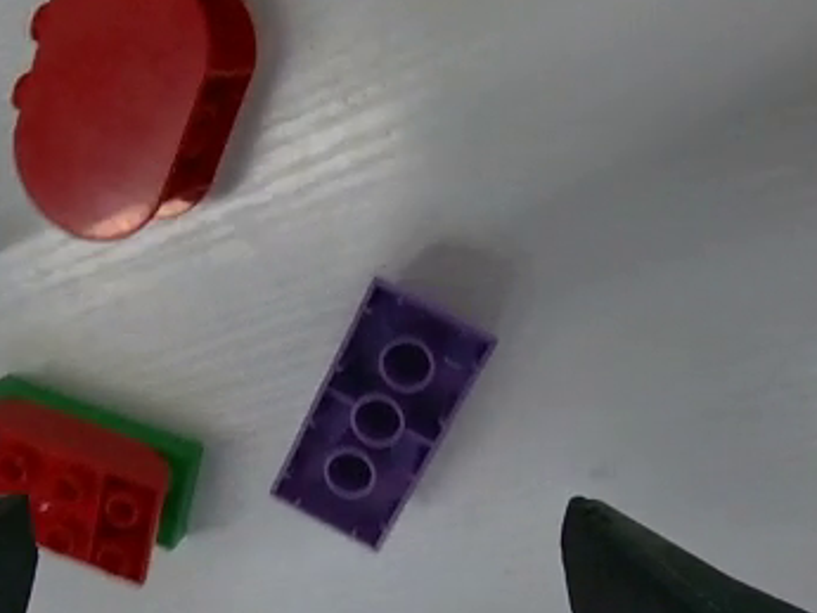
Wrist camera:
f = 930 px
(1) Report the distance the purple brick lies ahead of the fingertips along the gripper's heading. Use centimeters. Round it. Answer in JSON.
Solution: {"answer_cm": 7}
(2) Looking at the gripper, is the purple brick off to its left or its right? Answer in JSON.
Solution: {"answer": "right"}
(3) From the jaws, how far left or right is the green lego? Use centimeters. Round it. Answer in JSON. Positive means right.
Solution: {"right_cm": -4}
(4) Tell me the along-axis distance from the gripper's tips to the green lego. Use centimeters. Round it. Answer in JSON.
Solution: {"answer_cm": 7}
